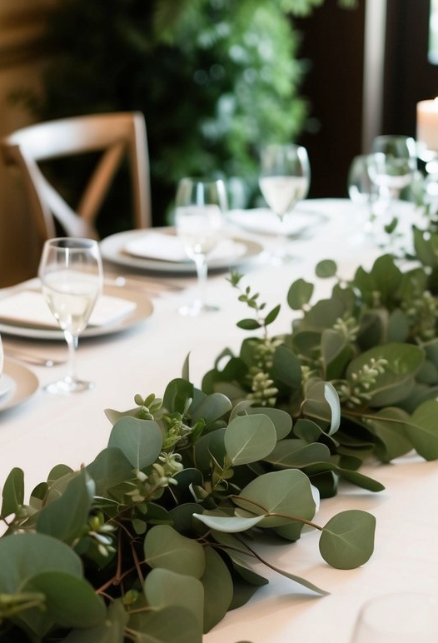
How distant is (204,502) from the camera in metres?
0.98

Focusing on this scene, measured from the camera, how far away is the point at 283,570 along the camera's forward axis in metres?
1.00

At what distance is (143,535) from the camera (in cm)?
93

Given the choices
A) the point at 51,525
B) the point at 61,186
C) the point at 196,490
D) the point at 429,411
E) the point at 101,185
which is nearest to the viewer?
the point at 51,525

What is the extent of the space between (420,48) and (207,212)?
3140mm

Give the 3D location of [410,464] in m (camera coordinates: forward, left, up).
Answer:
(1.24, -0.21, -0.16)

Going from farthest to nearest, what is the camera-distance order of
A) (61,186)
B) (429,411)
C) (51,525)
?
(61,186) > (429,411) > (51,525)

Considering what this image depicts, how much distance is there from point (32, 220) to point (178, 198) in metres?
0.97

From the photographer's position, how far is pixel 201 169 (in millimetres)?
3802

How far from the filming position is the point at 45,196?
8.53ft

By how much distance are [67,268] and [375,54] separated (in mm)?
3388

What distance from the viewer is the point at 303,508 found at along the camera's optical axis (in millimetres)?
977

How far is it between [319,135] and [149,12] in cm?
112

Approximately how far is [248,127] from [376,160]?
1767mm

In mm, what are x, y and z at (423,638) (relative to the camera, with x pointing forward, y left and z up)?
(603, -111, -171)

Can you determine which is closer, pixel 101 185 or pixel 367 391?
pixel 367 391

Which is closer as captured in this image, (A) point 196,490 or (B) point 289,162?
(A) point 196,490

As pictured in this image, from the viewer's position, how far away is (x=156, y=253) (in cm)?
204

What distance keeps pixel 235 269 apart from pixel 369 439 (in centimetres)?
85

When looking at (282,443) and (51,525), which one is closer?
(51,525)

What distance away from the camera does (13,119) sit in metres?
4.04

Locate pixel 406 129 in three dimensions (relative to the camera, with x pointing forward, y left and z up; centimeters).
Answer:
(473, -79, 81)

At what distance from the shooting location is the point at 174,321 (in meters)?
1.73
